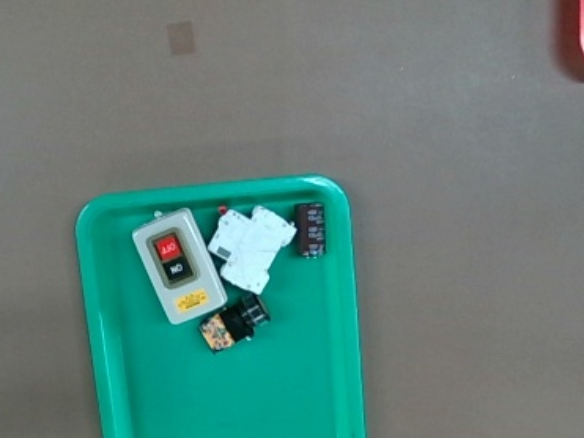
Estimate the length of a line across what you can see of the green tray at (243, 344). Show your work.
Actual size ~ 26.7 cm
Edge pixels: (92, 359), (358, 333)
Size in the image = sqrt((358 - 92)**2 + (359 - 333)**2) = 267 px
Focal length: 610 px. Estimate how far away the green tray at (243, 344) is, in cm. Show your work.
Distance from the camera = focal length * actual size / size in the image = 610 * 26.7 / 267 = 61.0 cm
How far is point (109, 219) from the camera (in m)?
0.603
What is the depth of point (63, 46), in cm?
58.8
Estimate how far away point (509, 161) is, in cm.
60.9
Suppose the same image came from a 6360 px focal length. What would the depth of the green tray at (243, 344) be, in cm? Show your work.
Distance from the camera = focal length * actual size / size in the image = 6360 * 26.7 / 267 = 636.0 cm
